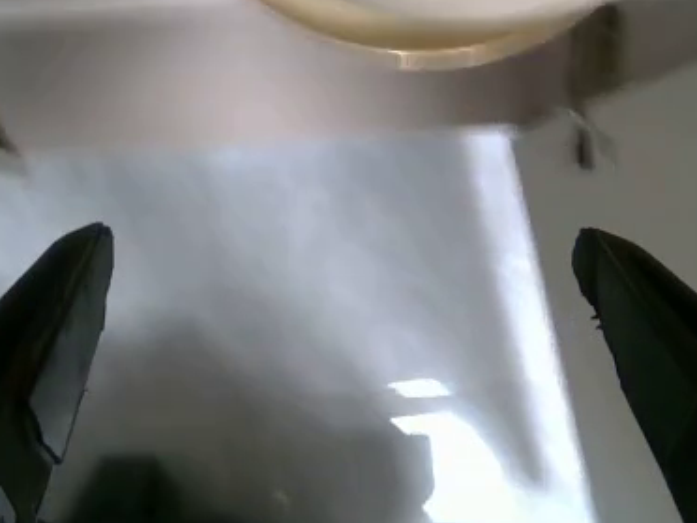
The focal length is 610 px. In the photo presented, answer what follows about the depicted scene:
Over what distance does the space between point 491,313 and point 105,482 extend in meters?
0.403

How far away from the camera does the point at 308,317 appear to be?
59.1cm

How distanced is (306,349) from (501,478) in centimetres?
23.4

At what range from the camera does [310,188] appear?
0.581 metres

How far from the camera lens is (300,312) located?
1.935ft

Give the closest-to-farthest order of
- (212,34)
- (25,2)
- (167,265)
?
(25,2), (212,34), (167,265)

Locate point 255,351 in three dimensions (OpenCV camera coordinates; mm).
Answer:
(-91, 87, 588)

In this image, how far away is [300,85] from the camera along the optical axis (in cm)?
41.0

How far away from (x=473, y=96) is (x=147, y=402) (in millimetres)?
405

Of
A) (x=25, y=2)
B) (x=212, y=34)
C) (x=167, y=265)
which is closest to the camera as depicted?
(x=25, y=2)

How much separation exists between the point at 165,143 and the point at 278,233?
187mm

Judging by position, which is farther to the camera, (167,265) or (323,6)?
(167,265)

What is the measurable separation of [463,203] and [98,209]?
1.135 ft

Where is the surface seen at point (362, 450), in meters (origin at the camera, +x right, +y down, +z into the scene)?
(0.013, 0.186, 0.606)

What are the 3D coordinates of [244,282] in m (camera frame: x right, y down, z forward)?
(-0.100, 0.019, 0.580)

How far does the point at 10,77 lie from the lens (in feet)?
1.294

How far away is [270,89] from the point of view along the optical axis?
0.409 meters

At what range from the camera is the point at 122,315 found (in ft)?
1.867

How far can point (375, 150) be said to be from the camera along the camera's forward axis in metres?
0.585

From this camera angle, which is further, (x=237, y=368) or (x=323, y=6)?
(x=237, y=368)

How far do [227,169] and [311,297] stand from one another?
145mm

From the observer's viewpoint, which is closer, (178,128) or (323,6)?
(323,6)

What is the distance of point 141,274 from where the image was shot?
0.566 m
